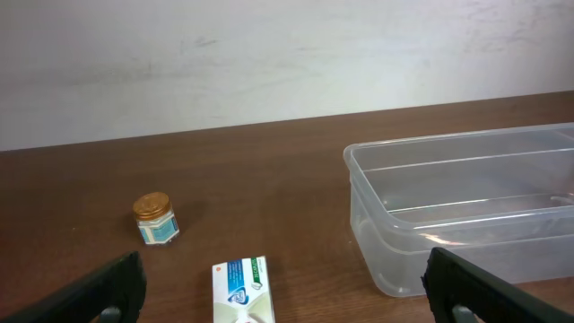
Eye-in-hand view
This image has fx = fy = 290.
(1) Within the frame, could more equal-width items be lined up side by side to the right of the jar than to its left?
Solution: yes
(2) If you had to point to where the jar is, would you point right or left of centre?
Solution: left
